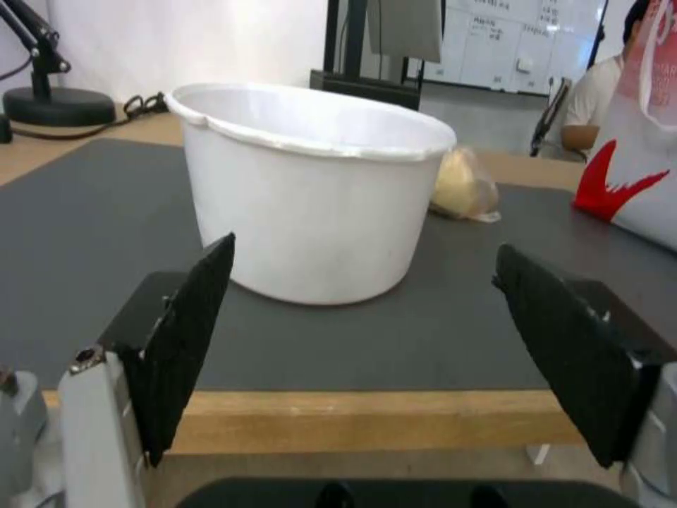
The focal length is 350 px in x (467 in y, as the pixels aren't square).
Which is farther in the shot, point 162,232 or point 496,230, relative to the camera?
point 496,230

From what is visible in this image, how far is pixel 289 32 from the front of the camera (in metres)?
0.727

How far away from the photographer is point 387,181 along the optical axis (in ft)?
0.666

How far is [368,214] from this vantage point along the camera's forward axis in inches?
8.22

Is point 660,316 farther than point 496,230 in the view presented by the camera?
No

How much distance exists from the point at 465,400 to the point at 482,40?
3.102m

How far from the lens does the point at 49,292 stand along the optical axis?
8.23 inches

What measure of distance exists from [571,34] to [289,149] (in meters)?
3.609

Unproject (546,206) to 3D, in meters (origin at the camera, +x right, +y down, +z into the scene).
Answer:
(0.311, -0.055, 0.510)

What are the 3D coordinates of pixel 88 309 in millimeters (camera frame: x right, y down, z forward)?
(-153, 25, 203)

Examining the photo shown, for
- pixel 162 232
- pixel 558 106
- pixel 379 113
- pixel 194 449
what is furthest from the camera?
pixel 558 106

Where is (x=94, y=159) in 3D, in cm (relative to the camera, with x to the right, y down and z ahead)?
(-29.6, -8.7, 40.3)

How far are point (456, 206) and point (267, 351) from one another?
0.929 feet

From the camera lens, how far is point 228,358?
192mm

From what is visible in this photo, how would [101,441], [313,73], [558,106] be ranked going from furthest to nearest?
[558,106] > [313,73] > [101,441]

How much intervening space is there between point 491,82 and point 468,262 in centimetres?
300.4

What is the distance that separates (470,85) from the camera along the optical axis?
2.861 m

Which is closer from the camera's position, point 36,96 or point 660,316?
point 660,316

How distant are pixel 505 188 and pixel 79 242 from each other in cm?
56.8

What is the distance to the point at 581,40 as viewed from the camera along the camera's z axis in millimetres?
2893

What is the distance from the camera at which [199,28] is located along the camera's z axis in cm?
70.4

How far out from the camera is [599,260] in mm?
369

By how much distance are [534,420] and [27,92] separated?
752 millimetres
